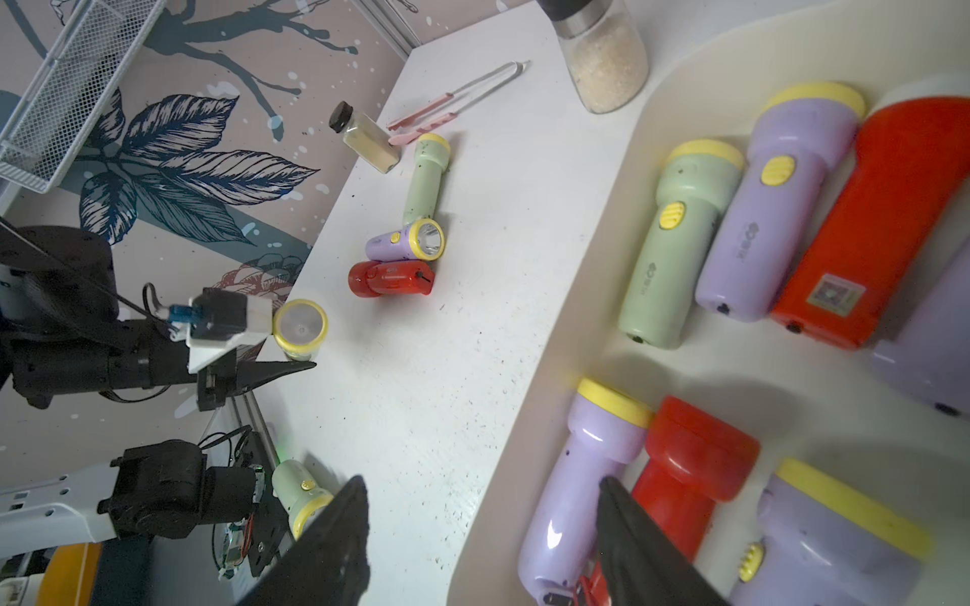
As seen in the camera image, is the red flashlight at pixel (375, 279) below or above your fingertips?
above
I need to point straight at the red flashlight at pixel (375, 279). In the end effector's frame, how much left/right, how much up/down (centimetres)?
left: 13.2 cm, then down: 7.5 cm
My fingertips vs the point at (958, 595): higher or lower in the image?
higher
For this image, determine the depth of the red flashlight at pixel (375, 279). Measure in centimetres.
41.2 cm
